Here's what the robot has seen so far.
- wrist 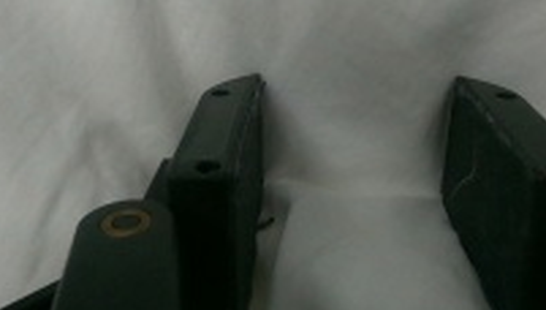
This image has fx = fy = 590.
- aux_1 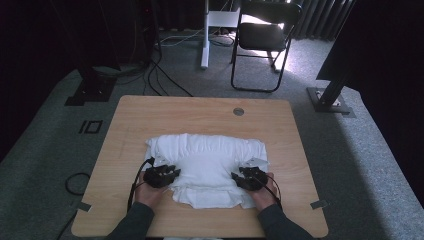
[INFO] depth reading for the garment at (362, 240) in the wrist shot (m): 0.11
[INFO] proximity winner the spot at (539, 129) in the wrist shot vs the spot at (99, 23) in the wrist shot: spot at (539, 129) in the wrist shot
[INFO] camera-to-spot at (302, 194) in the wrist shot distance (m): 0.13
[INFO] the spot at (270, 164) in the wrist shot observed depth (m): 0.13
